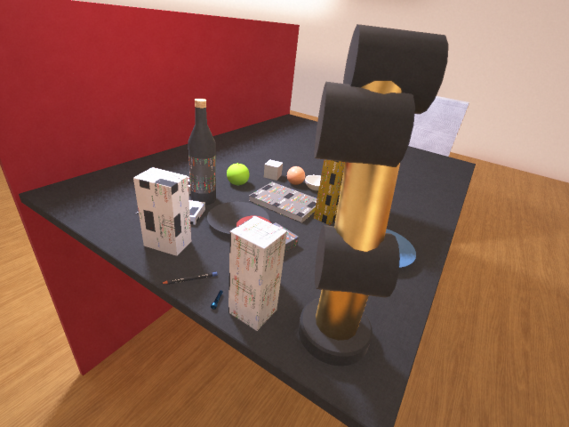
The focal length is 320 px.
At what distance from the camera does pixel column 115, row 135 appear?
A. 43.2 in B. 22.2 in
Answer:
A
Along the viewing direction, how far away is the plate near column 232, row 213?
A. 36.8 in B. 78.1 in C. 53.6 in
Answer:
A
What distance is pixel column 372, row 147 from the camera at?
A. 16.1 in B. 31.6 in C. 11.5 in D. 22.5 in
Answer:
A
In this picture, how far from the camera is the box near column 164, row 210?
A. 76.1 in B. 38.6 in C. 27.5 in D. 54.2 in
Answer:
C
